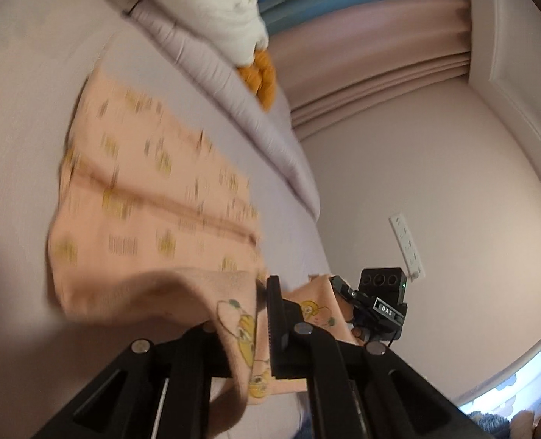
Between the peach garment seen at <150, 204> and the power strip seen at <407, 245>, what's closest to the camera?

peach garment

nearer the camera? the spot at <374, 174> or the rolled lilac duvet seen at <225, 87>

rolled lilac duvet seen at <225, 87>

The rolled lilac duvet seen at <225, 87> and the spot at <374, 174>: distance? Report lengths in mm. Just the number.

1185

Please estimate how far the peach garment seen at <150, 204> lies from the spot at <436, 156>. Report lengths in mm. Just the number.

1605

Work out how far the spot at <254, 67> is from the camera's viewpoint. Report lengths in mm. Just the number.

656

